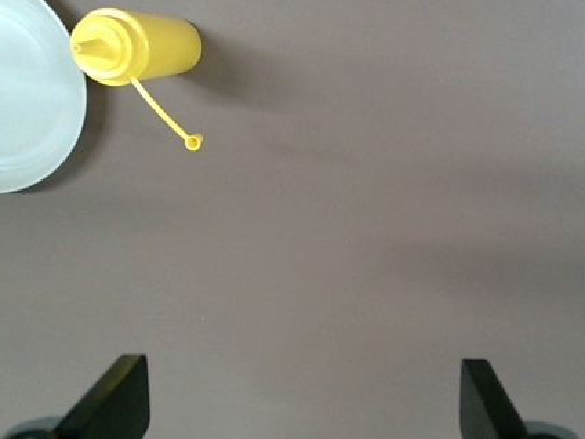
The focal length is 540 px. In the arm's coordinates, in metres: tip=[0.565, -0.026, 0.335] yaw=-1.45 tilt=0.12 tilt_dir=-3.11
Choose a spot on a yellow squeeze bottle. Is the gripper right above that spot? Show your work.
Yellow squeeze bottle: at (122, 49)
Where the gripper would land: (332, 158)
Gap right in the picture: about -0.123 m
Gap up in the picture: about 0.098 m
Picture right, in the arm's axes = (cos(yaw), sin(yaw)) = (cos(-1.45), sin(-1.45)) = (0.121, -0.993)
Picture up, in the arm's axes = (-sin(yaw), cos(yaw)) = (0.993, 0.121)
Move = gap right * picture right + gap up * picture up = -0.123 * (0.121, -0.993) + 0.098 * (0.993, 0.121) = (0.082, 0.134) m
New position = tip + move = (0.565, -0.026) + (0.082, 0.134) = (0.647, 0.108) m
Distance to move = sqrt(0.082^2 + 0.134^2) = 0.157 m
Lined up (within 0.02 m)? 0.157 >= 0.02, so no
